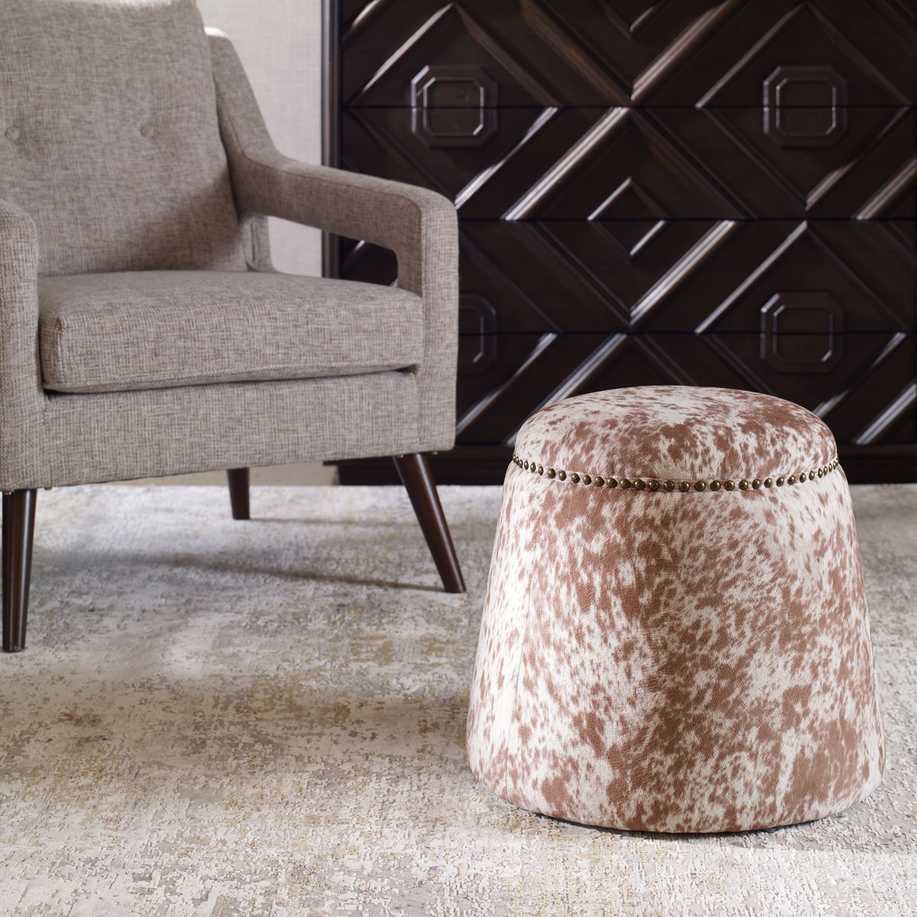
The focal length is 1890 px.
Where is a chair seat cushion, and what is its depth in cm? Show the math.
Position in the image: (220, 328)
Edges: (41, 331), (421, 325)
Size in the image = √((421 - 41)² + (331 - 325)²) = 380 px
Physical size ≈ 51.5 cm
Distance from the camera = focal length × physical size / size in the image = 1890 × 51.5 / 380 = 256.1 cm
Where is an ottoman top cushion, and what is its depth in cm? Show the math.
Position in the image: (678, 435)
Edges: (518, 435), (831, 437)
Size in the image = √((831 - 518)² + (437 - 435)²) = 313 px
Physical size ≈ 33.6 cm
Distance from the camera = focal length × physical size / size in the image = 1890 × 33.6 / 313 = 202.9 cm
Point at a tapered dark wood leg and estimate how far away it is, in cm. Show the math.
Position in the image: (431, 516)
Edges: (409, 455), (458, 591)
Size in the image = √((458 - 409)² + (591 - 455)²) = 145 px
Physical size ≈ 21.1 cm
Distance from the camera = focal length × physical size / size in the image = 1890 × 21.1 / 145 = 275.0 cm
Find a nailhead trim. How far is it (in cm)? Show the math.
Position in the image: (672, 483)
Edges: (513, 458), (837, 467)
Size in the image = √((837 - 513)² + (467 - 458)²) = 324 px
Physical size ≈ 34.4 cm
Distance from the camera = focal length × physical size / size in the image = 1890 × 34.4 / 324 = 200.7 cm
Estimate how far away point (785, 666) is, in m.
1.987
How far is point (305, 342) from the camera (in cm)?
259.5
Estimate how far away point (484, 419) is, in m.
3.523
